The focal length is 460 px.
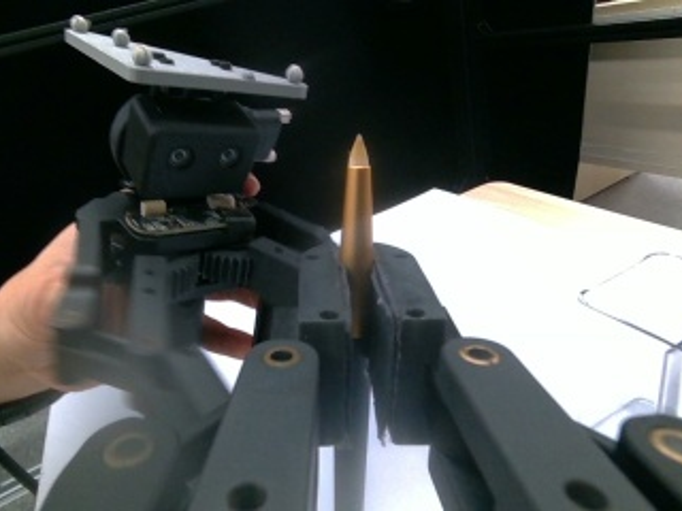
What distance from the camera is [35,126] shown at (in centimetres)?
99.5

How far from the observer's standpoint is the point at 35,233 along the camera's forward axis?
3.476 ft

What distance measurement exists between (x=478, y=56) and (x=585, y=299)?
1301mm

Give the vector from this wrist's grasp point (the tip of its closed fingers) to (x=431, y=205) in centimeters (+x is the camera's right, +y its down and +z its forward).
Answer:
(11.1, -6.9, 47.9)

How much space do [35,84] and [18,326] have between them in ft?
3.342

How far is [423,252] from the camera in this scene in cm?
49.3

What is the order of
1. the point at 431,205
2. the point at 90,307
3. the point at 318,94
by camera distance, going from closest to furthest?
the point at 90,307, the point at 431,205, the point at 318,94

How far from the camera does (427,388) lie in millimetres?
79

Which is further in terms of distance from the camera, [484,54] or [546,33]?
[484,54]

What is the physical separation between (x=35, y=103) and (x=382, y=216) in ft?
2.880

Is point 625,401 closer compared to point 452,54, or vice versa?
point 625,401

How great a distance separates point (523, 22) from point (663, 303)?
47.33 inches

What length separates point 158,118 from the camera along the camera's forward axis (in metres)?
0.152

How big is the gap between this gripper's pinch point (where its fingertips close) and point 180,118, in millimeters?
91

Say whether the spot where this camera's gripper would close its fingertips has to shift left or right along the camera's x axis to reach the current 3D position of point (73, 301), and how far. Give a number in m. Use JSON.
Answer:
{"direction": "left", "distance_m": 0.073}

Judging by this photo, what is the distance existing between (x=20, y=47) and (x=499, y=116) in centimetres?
122.3

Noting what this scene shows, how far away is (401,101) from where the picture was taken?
1420 mm

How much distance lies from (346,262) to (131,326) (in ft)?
0.210

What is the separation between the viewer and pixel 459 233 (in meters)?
0.514

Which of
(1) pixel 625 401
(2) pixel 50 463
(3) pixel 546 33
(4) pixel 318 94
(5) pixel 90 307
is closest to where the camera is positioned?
(5) pixel 90 307

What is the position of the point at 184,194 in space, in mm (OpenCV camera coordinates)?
(-61, -24, 176)

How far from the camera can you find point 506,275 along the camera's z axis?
0.426m

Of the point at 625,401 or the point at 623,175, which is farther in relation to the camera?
the point at 623,175

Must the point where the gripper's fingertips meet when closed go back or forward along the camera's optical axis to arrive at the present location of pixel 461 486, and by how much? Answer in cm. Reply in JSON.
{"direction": "back", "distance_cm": 4.6}

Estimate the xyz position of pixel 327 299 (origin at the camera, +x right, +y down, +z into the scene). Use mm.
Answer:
(-3, 8, 84)

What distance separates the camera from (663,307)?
0.247 m

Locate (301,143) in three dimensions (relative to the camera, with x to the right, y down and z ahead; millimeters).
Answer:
(-114, -319, 1313)
